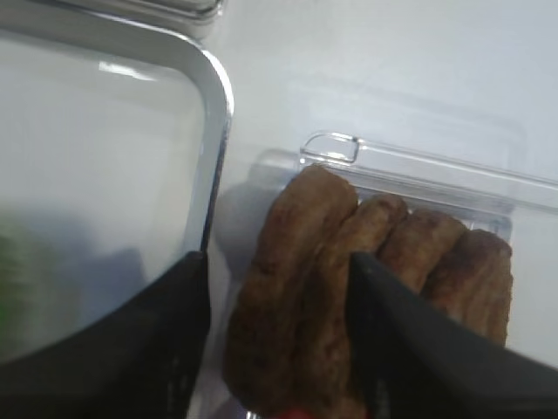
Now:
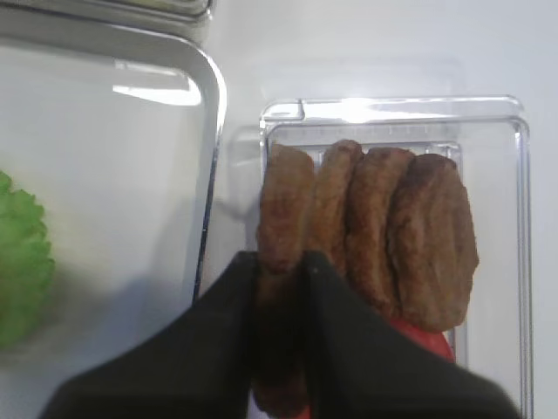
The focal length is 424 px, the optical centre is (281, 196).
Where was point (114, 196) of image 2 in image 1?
[90, 222]
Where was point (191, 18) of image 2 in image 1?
[194, 14]
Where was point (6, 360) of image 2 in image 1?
out of view
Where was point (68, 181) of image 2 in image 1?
[33, 201]
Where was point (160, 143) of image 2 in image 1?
[149, 160]
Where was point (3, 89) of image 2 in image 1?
out of view
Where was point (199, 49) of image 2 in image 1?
[202, 50]
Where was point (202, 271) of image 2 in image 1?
hidden
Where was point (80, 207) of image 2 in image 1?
[48, 233]
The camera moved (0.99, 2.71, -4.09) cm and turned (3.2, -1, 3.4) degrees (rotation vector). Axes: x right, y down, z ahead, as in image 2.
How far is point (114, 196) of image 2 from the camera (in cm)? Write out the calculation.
In image 1: (90, 222)
Lens distortion: small
With the camera's turn undone = (90, 222) rotated by (-3.2, 1, -3.4) degrees = (100, 257)
Disparity in y = 257 - 196 = 61 px
Pixels from centre = 257 - 196 = 61 px
Depth = (focal length × move down - pixels from centre × move ahead) / disparity = (424 × 2.71 - 61 × (-4.09)) / 61 = (1149.04 - (-249.49)) / 61 = 1398.53 / 61 = 22.9 cm
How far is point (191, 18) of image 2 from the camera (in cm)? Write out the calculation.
In image 1: (194, 14)
Lens distortion: small
With the camera's turn undone = (194, 14) rotated by (-3.2, 1, -3.4) degrees = (194, 47)
Disparity in y = 47 - 18 = 29 px
Pixels from centre = 47 - 196 = -149 px
Depth = (focal length × move down - pixels from centre × move ahead) / disparity = (424 × 2.71 - (-149) × (-4.09)) / 29 = (1149.04 - 609.41) / 29 = 539.63 / 29 = 18.6 cm
